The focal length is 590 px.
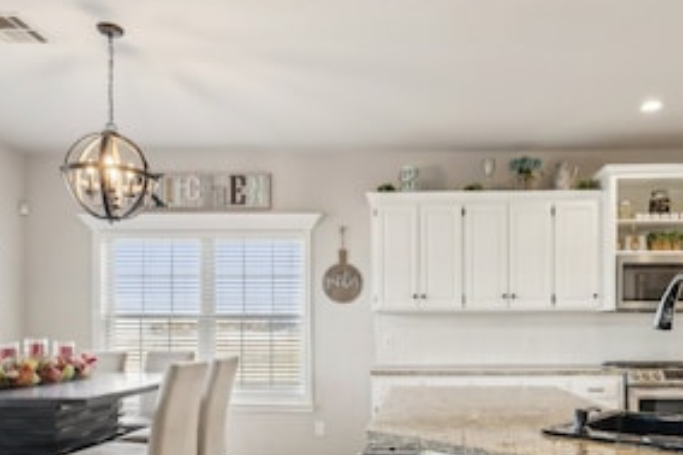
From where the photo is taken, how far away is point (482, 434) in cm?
162

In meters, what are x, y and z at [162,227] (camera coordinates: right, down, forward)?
(-1.45, 0.06, 5.27)

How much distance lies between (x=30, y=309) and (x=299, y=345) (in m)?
2.35

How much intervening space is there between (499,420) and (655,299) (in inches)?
121

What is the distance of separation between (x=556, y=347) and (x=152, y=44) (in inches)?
141

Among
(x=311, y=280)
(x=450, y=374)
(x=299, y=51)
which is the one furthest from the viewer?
(x=311, y=280)

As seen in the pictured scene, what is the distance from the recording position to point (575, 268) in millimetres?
4468

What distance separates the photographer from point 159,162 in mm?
5430

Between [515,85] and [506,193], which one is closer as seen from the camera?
[515,85]

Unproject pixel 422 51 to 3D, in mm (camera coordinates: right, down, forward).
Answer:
(465, -903, 3362)

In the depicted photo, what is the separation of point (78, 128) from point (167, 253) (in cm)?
114

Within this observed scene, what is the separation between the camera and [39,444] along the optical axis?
2791 mm

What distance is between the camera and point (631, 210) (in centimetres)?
447

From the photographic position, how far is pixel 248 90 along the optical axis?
4.00 m

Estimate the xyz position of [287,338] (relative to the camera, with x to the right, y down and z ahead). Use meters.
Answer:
(-0.43, 0.98, 5.05)

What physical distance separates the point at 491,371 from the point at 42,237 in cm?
398

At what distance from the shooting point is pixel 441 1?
2.86 metres

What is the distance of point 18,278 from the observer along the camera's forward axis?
5.37m

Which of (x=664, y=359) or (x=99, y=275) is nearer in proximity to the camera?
(x=664, y=359)

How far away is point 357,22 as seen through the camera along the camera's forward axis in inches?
122

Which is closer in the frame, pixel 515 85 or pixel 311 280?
pixel 515 85

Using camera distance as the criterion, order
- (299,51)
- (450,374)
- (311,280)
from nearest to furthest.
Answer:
(299,51) → (450,374) → (311,280)

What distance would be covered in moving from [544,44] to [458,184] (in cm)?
192
